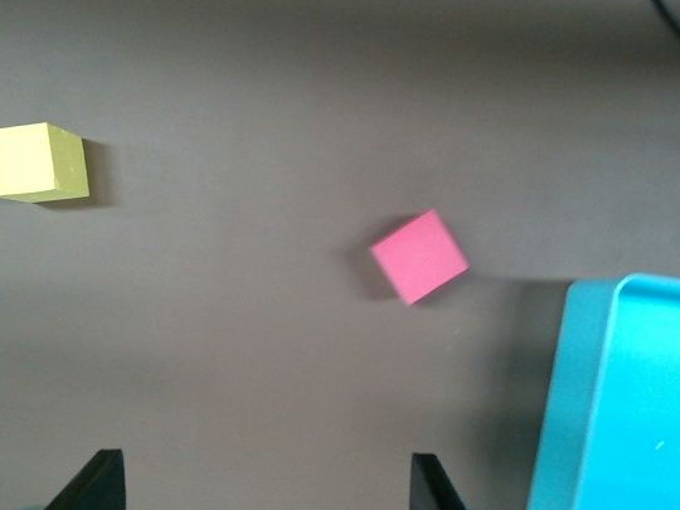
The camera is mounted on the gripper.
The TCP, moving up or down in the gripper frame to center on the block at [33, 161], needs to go 139 millimeters up.
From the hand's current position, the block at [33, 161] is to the left.
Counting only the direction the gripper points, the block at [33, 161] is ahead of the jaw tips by 290 millimeters.
